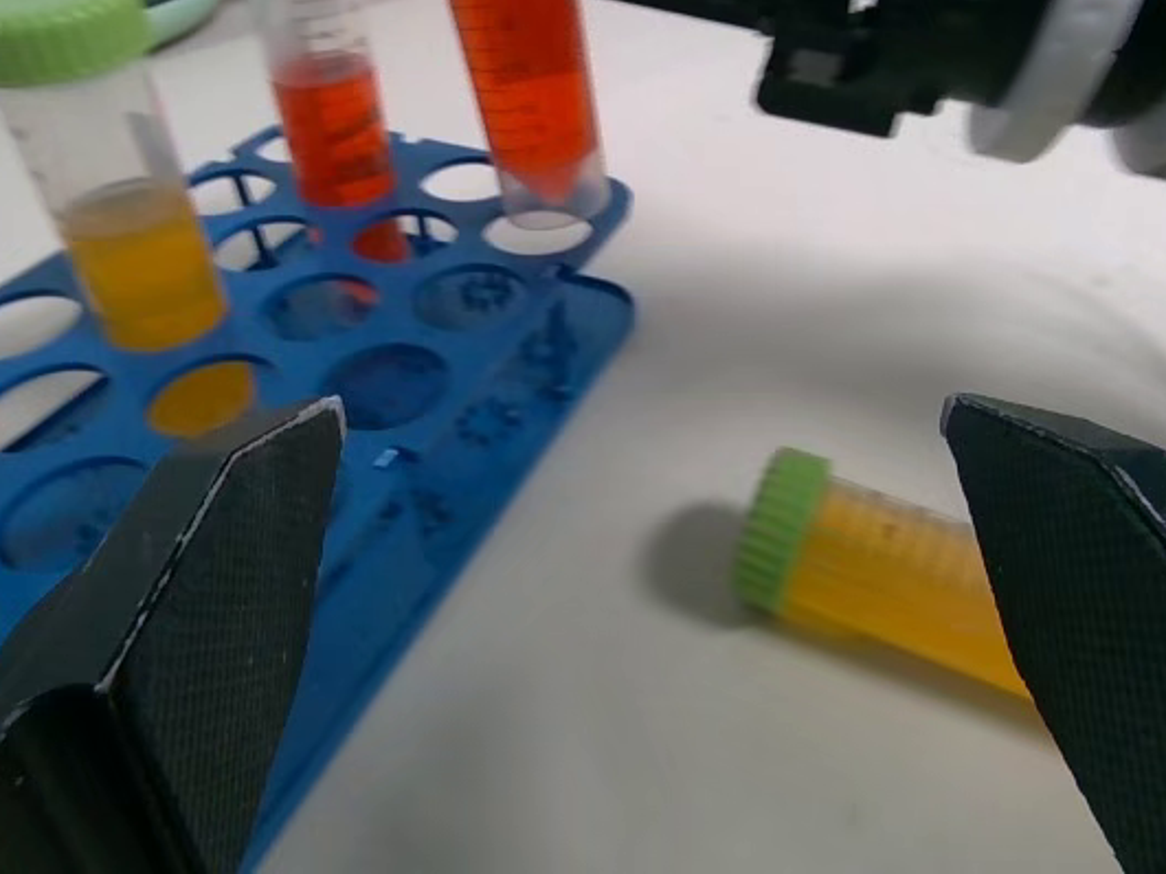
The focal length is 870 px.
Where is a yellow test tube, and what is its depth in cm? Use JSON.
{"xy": [839, 556], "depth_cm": 16.8}
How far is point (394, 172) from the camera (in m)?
0.250
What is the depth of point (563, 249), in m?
0.224
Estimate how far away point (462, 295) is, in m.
0.212
